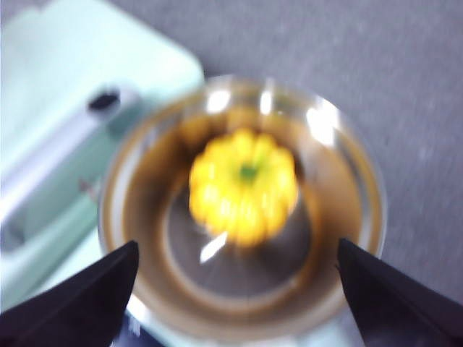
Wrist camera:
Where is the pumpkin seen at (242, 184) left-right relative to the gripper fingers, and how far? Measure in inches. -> 0.1 inches right
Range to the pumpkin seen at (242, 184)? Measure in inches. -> Approximately 8.7 inches
